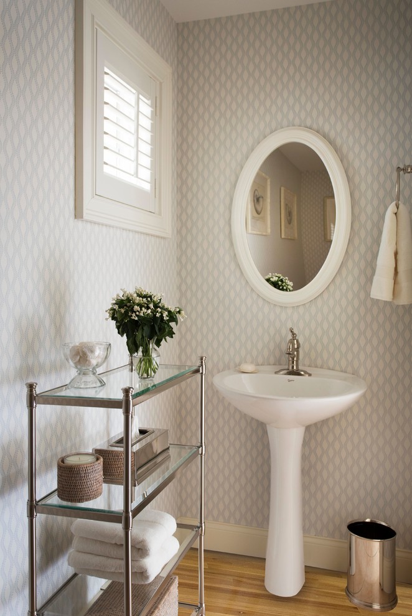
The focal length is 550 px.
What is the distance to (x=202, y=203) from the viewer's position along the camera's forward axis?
274cm

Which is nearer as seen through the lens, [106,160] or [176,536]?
[106,160]

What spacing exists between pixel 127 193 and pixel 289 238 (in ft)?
2.74

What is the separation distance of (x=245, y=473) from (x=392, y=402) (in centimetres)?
78

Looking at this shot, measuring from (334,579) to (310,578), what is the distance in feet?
0.35

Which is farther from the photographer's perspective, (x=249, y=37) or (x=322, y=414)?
(x=249, y=37)

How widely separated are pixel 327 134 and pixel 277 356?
41.4 inches

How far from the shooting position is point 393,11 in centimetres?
243

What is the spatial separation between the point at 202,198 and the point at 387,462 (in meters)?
1.52

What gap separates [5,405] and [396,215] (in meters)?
1.70

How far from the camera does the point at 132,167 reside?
2211 millimetres

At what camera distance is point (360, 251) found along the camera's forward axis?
251 cm

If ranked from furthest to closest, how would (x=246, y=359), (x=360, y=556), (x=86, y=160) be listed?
(x=246, y=359) → (x=360, y=556) → (x=86, y=160)

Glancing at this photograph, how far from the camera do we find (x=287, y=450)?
229 centimetres

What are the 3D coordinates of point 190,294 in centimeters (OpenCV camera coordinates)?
(-8, -7, 276)

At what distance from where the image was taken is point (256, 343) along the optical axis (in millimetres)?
2664

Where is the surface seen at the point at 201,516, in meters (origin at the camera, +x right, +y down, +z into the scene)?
(-0.02, 0.79, 2.10)

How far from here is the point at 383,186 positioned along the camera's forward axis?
2455mm

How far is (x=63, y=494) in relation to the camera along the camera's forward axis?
152cm

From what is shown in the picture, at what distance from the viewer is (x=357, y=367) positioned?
2.51 meters

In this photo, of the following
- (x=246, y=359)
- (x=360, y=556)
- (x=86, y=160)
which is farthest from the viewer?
(x=246, y=359)

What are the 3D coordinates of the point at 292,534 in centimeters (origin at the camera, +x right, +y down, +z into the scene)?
(36, 94, 229)

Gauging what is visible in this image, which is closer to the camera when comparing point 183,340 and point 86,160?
point 86,160
